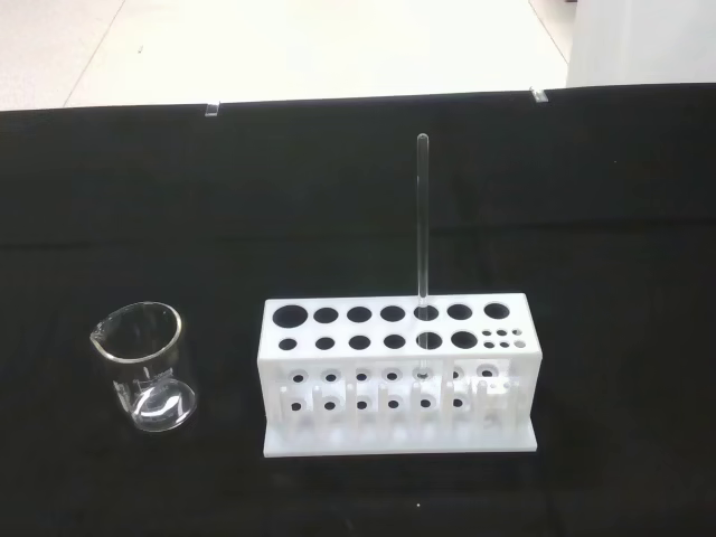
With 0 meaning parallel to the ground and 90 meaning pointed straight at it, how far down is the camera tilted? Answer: About 41 deg.
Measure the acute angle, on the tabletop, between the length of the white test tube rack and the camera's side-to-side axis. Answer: About 0 deg.
